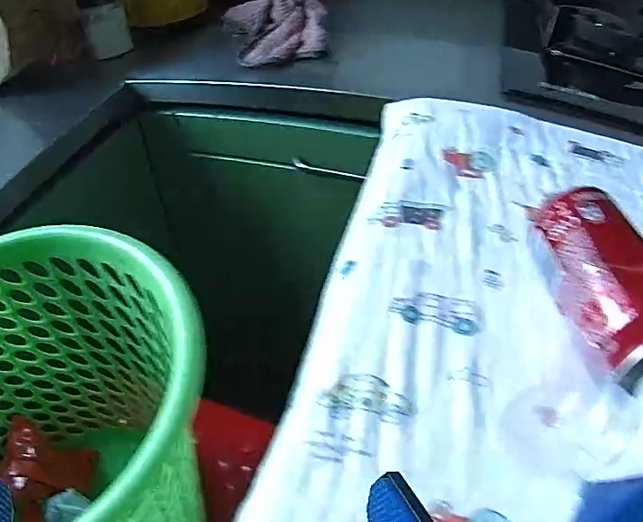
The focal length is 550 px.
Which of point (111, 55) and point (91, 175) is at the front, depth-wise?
point (91, 175)
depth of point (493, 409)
25.9 centimeters
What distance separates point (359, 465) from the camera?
23.9 centimeters
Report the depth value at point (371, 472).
23.6 centimeters
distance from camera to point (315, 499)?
22.6 centimeters
